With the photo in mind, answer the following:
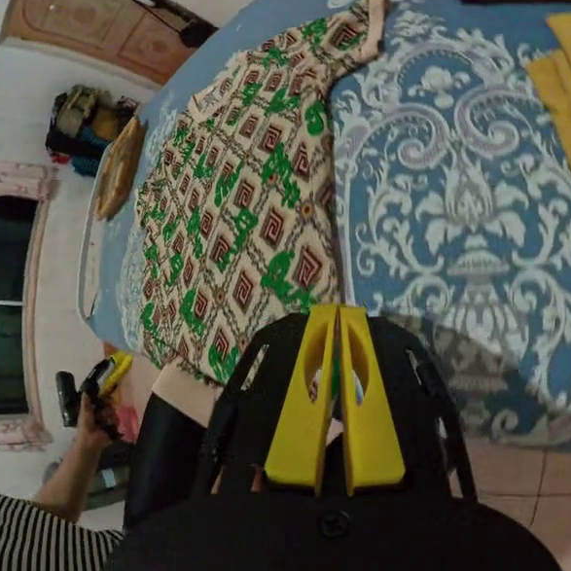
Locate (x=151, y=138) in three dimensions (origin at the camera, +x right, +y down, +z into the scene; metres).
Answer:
(-0.566, -0.601, 0.995)

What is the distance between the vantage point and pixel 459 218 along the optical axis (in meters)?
0.212

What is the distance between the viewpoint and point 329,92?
1.165 ft

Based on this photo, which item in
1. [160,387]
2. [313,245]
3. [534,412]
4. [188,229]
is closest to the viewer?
[534,412]

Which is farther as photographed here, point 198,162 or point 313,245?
point 198,162

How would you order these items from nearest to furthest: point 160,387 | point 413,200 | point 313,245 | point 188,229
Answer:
point 413,200 → point 313,245 → point 160,387 → point 188,229

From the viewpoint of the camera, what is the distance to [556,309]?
143mm

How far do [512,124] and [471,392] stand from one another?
261 mm

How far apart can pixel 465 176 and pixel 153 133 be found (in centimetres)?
118.6

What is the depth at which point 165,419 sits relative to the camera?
424mm

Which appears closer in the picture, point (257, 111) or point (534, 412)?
point (534, 412)

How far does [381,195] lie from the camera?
0.898 ft

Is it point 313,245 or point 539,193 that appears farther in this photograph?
point 313,245

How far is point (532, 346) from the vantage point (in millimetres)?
152

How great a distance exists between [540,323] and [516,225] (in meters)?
0.086

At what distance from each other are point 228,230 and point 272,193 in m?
0.112

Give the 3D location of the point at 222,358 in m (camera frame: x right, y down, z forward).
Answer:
(-0.102, 0.112, 0.421)

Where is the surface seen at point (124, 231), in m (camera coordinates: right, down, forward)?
(-0.658, -0.226, 1.031)

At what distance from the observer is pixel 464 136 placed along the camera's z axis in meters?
0.216

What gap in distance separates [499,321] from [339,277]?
16.8cm

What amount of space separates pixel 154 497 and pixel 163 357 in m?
0.290

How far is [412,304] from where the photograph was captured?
0.232 meters

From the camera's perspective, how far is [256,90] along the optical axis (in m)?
0.497
